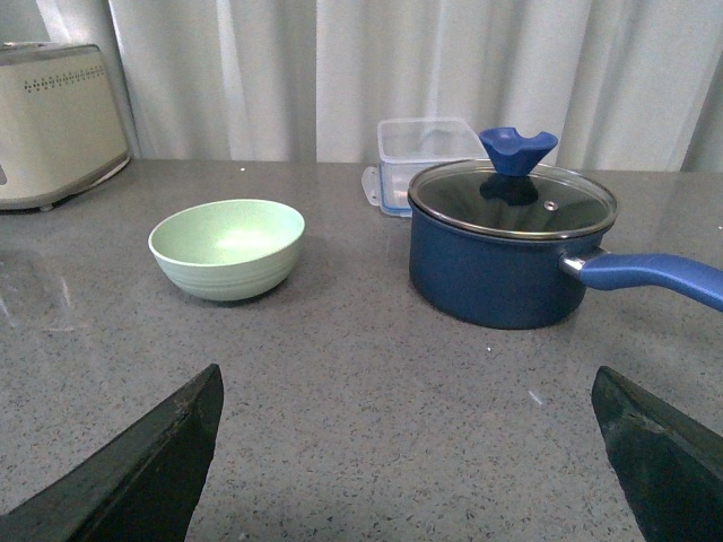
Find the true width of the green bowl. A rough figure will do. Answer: roughly 12cm
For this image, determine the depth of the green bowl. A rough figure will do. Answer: roughly 45cm
